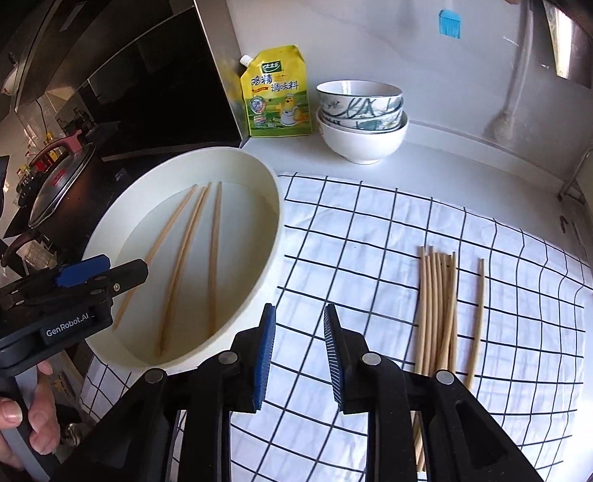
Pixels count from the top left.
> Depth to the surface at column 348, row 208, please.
Depth: 29.8 centimetres.
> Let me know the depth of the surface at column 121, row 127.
48.1 centimetres.
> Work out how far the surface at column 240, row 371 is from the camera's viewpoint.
The depth is 7.1 centimetres.
